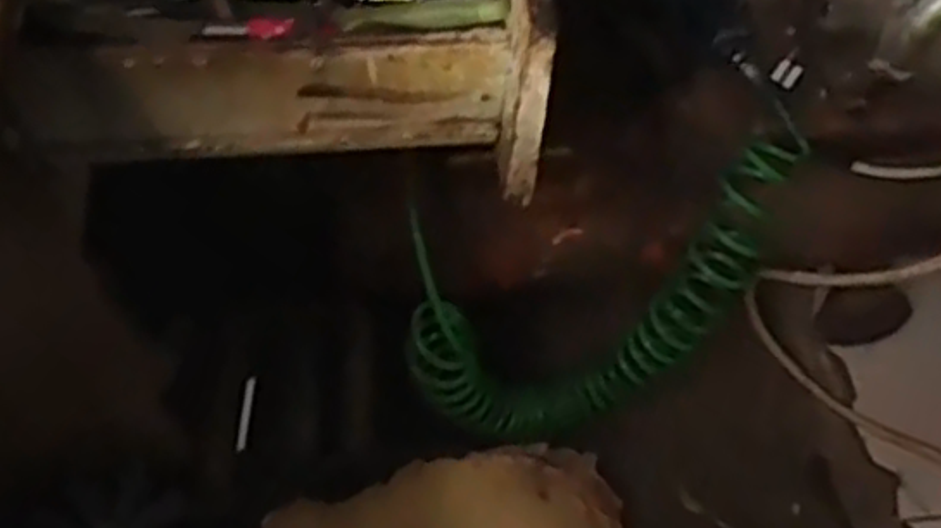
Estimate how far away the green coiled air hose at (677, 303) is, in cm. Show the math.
Edge pixels: (417, 268), (807, 153)
True size ≈ 37.3 cm
Apparent size = √((807 − 417)² + (268 − 153)²) = 407 px
Focal length ≈ 1090 px
Distance from the camera = focal length × true size / apparent size = 1090 × 37.3 / 407 = 99.9 cm
